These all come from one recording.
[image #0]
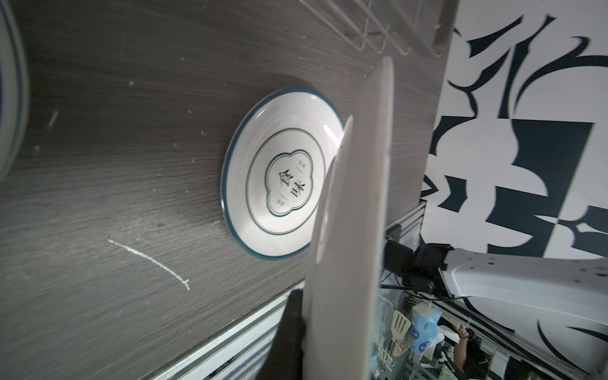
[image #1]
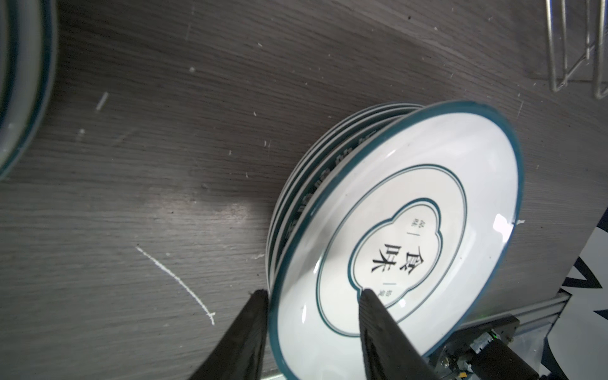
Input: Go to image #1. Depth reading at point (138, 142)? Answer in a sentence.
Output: Seen from the camera, point (138, 142) lies at a depth of 10.9 centimetres.
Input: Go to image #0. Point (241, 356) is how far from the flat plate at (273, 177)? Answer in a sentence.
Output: The vector from the flat plate at (273, 177) to point (241, 356) has a length of 21.2 centimetres.
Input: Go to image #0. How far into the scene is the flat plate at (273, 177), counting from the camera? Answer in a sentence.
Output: The flat plate at (273, 177) sits 22.2 centimetres from the camera.
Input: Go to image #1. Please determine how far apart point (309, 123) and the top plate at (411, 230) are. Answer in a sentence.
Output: The actual distance between point (309, 123) and the top plate at (411, 230) is close to 9.2 centimetres.
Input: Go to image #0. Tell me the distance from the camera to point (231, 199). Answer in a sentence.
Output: The camera depth at point (231, 199) is 18.3 centimetres.
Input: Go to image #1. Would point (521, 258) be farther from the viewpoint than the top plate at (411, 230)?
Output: Yes.
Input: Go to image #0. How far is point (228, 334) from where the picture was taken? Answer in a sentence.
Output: From where the picture was taken, point (228, 334) is about 23.6 centimetres away.
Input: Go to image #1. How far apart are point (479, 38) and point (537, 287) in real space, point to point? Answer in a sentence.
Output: distance from point (479, 38) to point (537, 287) is roughly 44.9 centimetres
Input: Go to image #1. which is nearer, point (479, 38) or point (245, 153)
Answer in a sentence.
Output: Out of point (479, 38) and point (245, 153), closest to the camera is point (245, 153).
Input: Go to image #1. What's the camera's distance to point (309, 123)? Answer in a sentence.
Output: Along the camera's viewing axis, point (309, 123) is 13.8 centimetres out.
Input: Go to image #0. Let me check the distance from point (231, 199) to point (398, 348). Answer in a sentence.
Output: The distance from point (231, 199) to point (398, 348) is 84.1 centimetres.
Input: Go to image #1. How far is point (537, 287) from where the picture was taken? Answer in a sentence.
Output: The range from the camera to point (537, 287) is 38.1 centimetres.
